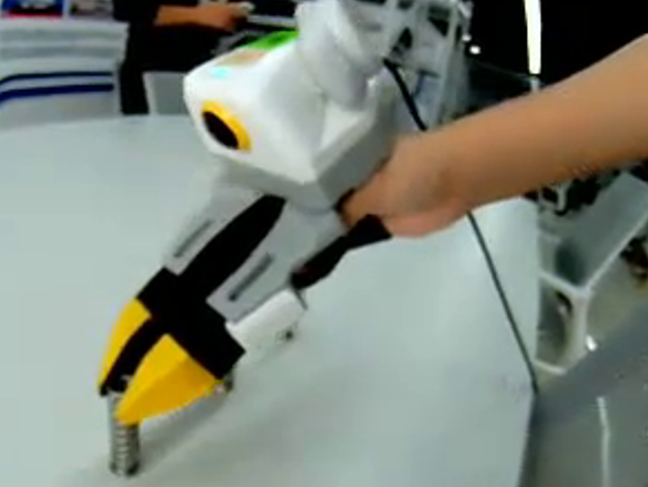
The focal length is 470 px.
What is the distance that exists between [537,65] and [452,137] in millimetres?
5479

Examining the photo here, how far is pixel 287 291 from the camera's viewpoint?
0.194 m

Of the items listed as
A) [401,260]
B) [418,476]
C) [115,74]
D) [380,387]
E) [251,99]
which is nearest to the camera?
[251,99]

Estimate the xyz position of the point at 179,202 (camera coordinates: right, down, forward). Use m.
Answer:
(-0.202, -0.062, 0.653)

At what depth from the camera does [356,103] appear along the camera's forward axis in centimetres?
19.0

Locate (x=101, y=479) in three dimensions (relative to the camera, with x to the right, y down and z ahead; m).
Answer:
(-0.116, 0.125, 0.209)

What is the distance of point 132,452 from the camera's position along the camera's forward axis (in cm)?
21.8

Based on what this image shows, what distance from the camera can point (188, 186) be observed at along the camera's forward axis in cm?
73.1

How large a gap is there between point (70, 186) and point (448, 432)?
1.984 ft

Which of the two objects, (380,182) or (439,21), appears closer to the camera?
(380,182)

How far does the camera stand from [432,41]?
3231 mm

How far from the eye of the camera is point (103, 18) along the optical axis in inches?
89.85

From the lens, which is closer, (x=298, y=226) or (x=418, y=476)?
(x=298, y=226)

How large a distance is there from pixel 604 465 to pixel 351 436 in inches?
7.87

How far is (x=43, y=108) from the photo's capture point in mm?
2141

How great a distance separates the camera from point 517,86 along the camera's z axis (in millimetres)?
4911

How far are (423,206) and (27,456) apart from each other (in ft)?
0.830

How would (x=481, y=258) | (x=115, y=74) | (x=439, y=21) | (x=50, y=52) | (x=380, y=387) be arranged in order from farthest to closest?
(x=439, y=21) → (x=115, y=74) → (x=50, y=52) → (x=481, y=258) → (x=380, y=387)

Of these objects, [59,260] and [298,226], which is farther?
[59,260]

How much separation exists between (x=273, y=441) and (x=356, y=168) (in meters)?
0.176

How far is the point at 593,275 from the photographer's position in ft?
3.389

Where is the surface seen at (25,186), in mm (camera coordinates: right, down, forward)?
(-432, -103, 603)

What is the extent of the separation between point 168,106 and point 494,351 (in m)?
1.391
